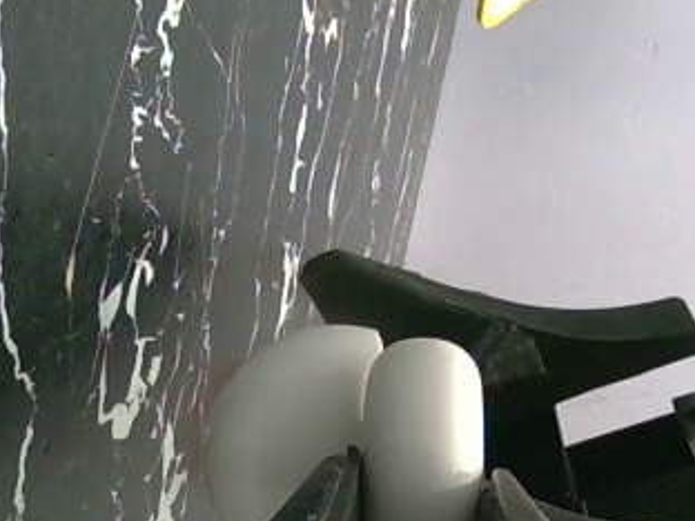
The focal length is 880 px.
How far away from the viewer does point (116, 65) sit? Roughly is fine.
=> It's roughly 15 cm from the lens.
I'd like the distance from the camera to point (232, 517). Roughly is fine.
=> Roughly 15 cm.
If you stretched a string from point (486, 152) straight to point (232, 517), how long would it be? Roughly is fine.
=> Looks like 60 cm.
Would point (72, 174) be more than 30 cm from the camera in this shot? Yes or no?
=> no
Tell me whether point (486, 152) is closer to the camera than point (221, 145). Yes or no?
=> no
